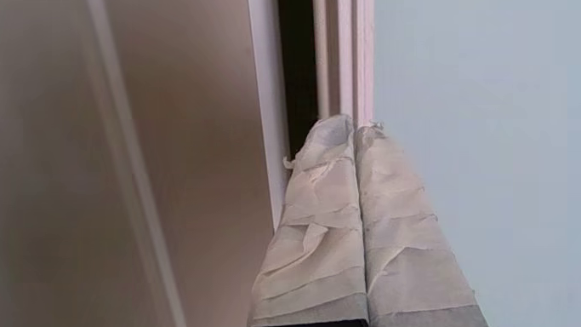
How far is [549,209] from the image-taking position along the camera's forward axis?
11.43 inches

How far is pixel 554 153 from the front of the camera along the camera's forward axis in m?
0.272

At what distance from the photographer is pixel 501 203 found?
0.289 m

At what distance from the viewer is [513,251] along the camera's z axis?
1.007 feet

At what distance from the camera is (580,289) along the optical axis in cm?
32.5

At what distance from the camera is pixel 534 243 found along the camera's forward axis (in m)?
0.304

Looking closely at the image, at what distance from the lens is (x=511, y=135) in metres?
0.267

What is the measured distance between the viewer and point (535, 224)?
0.971 feet
